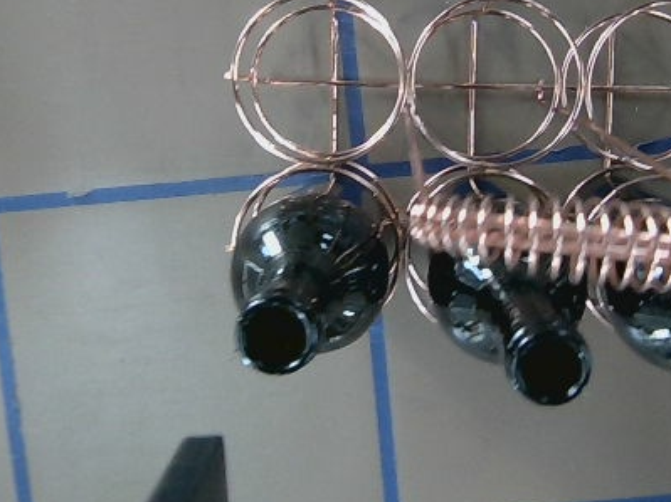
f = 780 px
Find: distance between gripper tips and the bottle at [308, 254]. (in millimeters) Tell me briefly.
About 152mm.
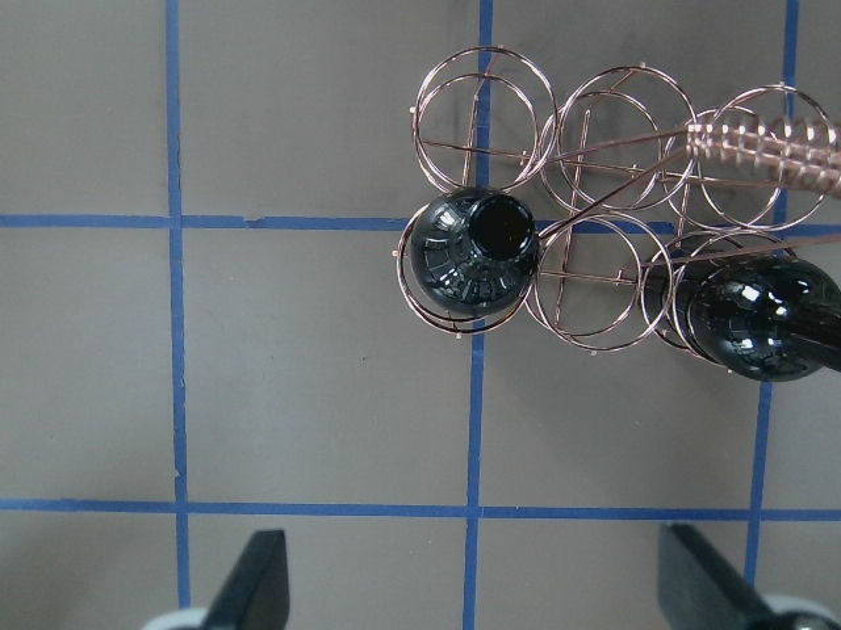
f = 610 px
Find: distance between gripper tips and the bottle at [475, 246]. (in millimeters) Tell me briefly.
About 113mm.
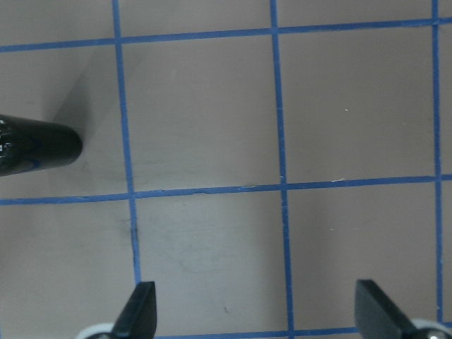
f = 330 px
Find: distance between gripper tips and the bottle at [33, 145]. (in millimeters) Tell me briefly.
About 339mm.
